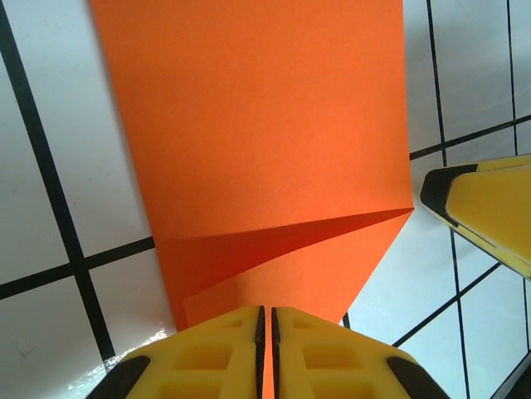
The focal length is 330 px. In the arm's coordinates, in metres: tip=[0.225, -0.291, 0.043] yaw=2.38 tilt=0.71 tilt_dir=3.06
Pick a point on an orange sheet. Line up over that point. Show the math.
Orange sheet: at (262, 108)
Going straight down, the gripper lands at: (223, 294)
Gap right in the image ~ 0.014 m
Gap up in the image ~ 0.066 m
Image right, in the arm's axes = (cos(yaw), sin(yaw)) = (cos(2.38), sin(2.38)) = (-0.724, 0.690)
Image up, in the arm's axes = (-sin(yaw), cos(yaw)) = (-0.690, -0.724)
Move = gap right * image right + gap up * image up = 0.014 * (-0.724, 0.690) + 0.066 * (-0.690, -0.724) = (-0.056, -0.038) m
New position = tip + move = (0.225, -0.291) + (-0.056, -0.038) = (0.169, -0.329) m
Length of the move = sqrt((-0.056)**2 + (-0.038)**2) = 0.068 m
Lined up before moving (within 0.02 m)? 0.068 >= 0.02, so no
